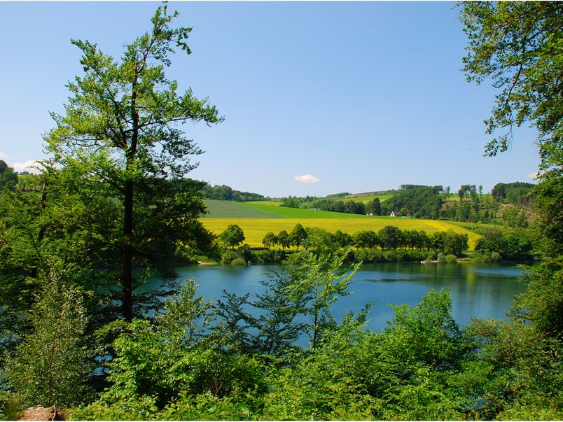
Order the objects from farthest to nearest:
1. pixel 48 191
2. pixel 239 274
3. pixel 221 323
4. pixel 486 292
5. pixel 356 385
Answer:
pixel 239 274
pixel 486 292
pixel 48 191
pixel 221 323
pixel 356 385

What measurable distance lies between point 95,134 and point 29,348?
483cm

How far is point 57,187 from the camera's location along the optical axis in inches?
353

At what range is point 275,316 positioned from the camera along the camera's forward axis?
1063 cm

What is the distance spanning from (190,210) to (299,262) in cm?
425

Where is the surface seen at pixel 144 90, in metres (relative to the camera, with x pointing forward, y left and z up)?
(9.17, 3.30, 2.91)

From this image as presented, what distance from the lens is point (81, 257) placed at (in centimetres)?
890

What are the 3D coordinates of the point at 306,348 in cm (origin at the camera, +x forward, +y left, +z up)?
(941, -63, -347)

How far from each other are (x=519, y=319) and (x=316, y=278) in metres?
7.76

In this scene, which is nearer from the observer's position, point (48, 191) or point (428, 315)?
point (48, 191)

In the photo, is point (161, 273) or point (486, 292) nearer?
point (161, 273)

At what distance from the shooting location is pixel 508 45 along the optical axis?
7.54 m

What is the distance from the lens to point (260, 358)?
982 centimetres

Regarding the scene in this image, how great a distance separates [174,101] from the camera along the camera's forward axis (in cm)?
929

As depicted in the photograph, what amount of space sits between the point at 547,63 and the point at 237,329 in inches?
348

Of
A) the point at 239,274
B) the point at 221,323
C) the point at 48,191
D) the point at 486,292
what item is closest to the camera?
the point at 221,323

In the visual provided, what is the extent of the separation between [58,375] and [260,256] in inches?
1711

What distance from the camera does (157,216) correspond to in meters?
9.94

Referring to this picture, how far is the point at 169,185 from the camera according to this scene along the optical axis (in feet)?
32.2

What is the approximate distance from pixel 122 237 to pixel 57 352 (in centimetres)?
295

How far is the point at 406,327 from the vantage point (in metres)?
11.5

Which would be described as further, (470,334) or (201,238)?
(470,334)

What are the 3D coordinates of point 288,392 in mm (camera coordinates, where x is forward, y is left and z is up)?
(5975, -120, -2890)
